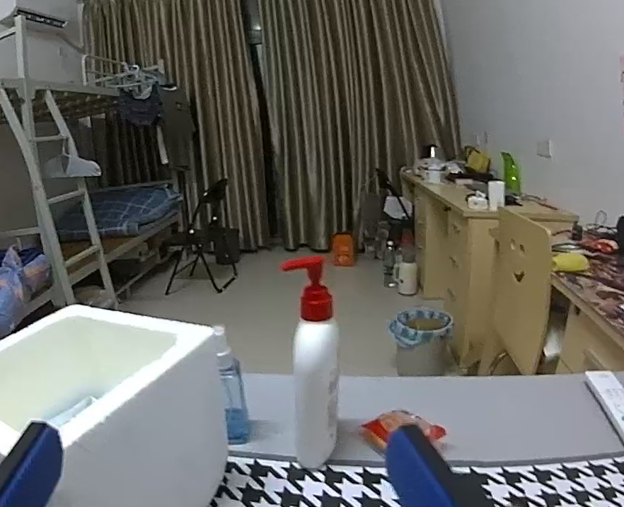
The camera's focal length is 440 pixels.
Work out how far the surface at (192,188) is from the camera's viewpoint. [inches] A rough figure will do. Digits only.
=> 153
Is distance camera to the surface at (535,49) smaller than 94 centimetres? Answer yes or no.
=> no
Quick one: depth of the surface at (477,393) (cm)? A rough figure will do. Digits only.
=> 49
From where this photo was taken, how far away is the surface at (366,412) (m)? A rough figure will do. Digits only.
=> 0.47
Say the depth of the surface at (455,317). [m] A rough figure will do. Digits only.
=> 2.00
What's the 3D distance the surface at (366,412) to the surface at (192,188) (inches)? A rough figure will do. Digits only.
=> 145
